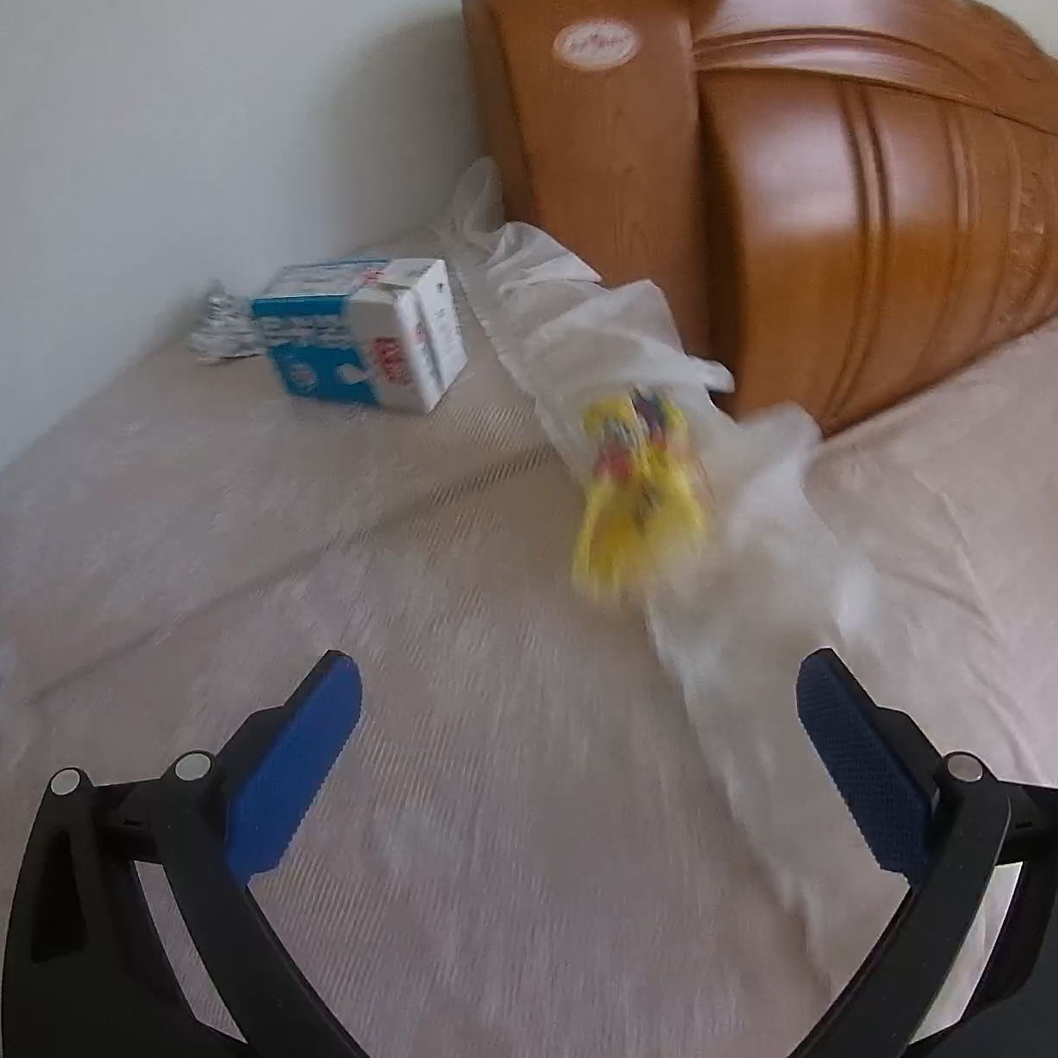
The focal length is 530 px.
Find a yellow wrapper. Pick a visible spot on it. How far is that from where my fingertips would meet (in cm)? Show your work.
Where the fingertips would meet: pixel (581, 653), depth: about 12.9 cm
Yellow wrapper: pixel (640, 479), depth: about 17.6 cm
Forward = object depth - fingertip depth = 17.6 - 12.9 = 4.7 cm
Right of the fingertips: about 2.0 cm
Down from the fingertips: about -4.6 cm
Distance = sqrt(forward^2 + right^2 + down^2) = sqrt(4.7^2 + 2.0^2 + (-4.6)^2) = 6.9 cm
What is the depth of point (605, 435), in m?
0.19
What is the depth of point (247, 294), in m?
0.36
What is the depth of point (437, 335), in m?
0.23
